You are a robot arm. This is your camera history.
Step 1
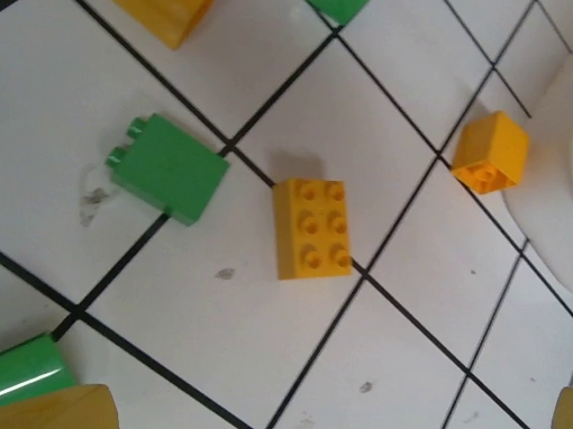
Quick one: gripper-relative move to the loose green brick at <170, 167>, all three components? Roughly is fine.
3 inches to the left, 1 inch up, 4 inches forward.
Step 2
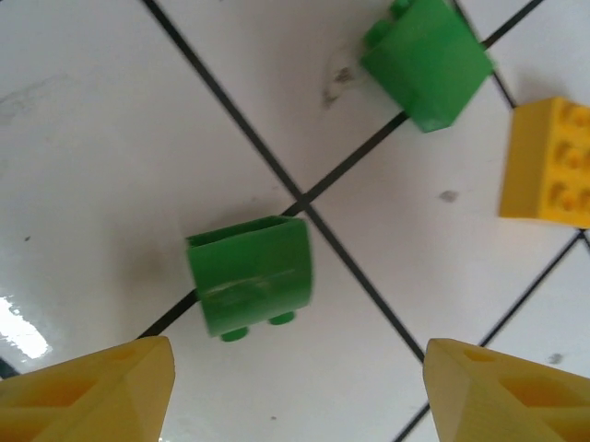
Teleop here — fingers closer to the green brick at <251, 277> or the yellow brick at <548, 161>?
The green brick.
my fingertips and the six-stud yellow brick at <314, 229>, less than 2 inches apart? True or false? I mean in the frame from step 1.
False.
